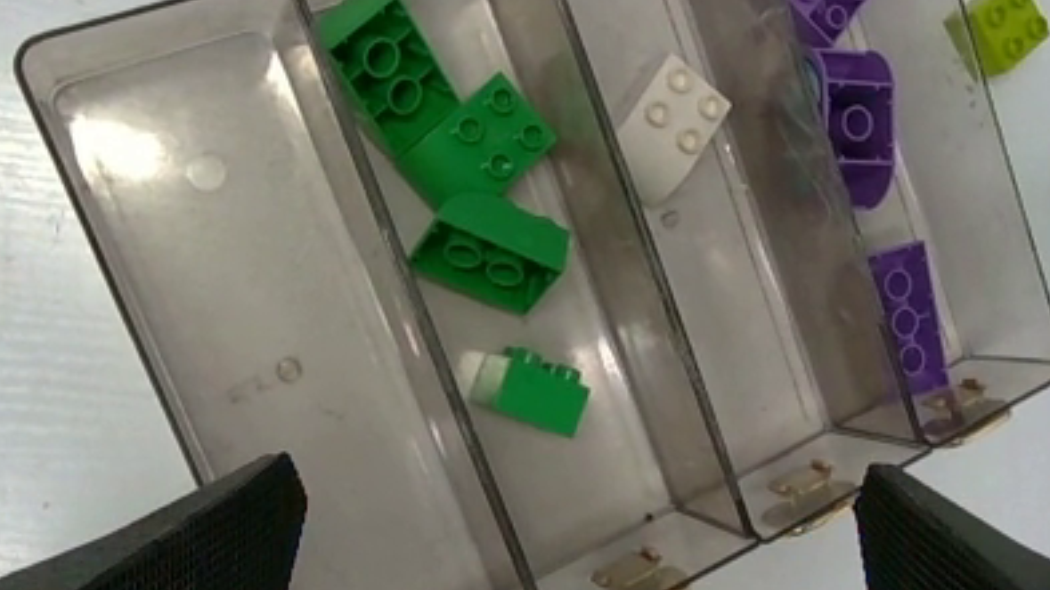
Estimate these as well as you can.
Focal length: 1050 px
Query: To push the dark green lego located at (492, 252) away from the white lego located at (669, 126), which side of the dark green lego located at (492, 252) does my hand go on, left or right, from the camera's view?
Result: right
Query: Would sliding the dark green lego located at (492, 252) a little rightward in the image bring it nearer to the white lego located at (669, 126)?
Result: yes
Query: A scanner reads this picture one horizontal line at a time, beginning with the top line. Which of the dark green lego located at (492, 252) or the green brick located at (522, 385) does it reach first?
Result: the dark green lego
